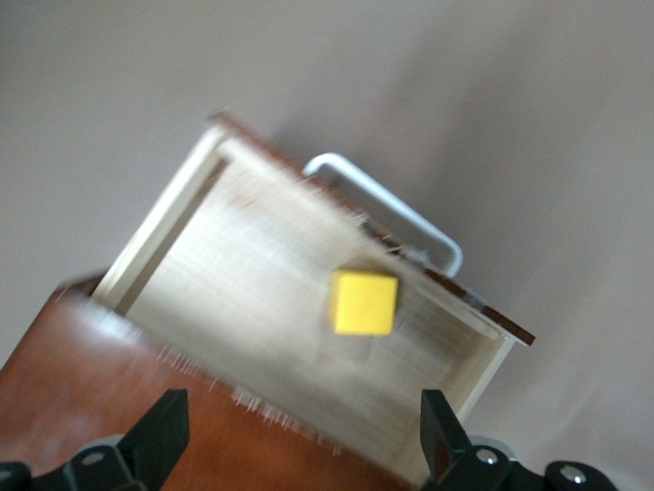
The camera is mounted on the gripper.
Would you say the block @ (362, 304) is wider than 0.04 metres? Answer yes or no.
Yes.
In this picture, how far from the camera is the white handle @ (337, 163)?
Around 0.422 metres.
In this picture, how far from the camera is the block @ (362, 304)?
Around 0.355 metres.
